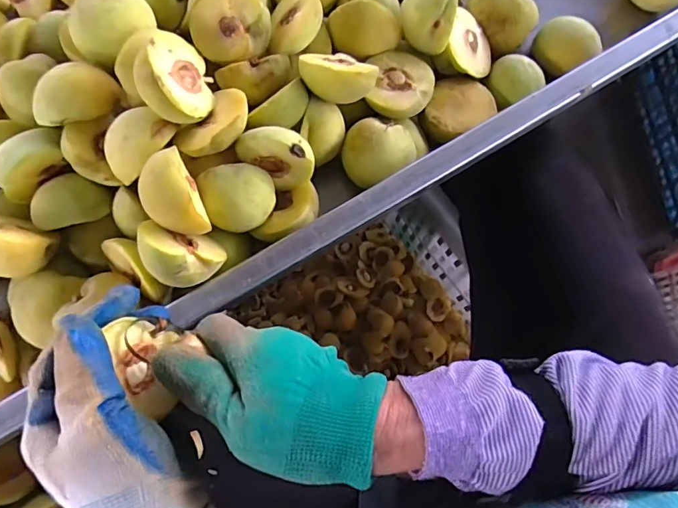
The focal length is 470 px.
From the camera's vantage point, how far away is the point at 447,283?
642mm

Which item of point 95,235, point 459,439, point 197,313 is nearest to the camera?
point 459,439

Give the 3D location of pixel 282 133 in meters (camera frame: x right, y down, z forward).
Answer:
(-0.038, -0.081, 0.319)

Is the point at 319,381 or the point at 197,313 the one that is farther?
the point at 197,313

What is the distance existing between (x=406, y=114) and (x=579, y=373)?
0.226 metres

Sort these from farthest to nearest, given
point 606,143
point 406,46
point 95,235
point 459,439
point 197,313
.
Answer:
point 606,143, point 406,46, point 95,235, point 197,313, point 459,439

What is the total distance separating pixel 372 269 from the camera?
674mm

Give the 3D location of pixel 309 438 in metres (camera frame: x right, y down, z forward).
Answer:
(-0.014, 0.086, 0.223)

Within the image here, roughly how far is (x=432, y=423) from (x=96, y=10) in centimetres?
34.5

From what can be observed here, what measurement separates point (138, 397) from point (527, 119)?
0.327m

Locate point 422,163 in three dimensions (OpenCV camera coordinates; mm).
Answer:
(61, -67, 351)

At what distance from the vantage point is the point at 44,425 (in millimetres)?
221

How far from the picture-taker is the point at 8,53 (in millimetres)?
368

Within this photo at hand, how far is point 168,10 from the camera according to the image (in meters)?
0.373

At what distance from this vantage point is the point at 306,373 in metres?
0.239

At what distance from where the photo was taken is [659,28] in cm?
38.8

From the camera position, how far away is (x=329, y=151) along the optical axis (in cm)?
36.9

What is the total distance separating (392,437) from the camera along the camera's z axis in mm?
227

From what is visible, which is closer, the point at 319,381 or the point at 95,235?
the point at 319,381

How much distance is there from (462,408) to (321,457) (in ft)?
0.240

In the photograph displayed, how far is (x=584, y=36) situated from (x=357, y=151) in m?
0.235

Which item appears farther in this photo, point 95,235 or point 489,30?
point 489,30

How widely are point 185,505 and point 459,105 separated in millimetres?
349
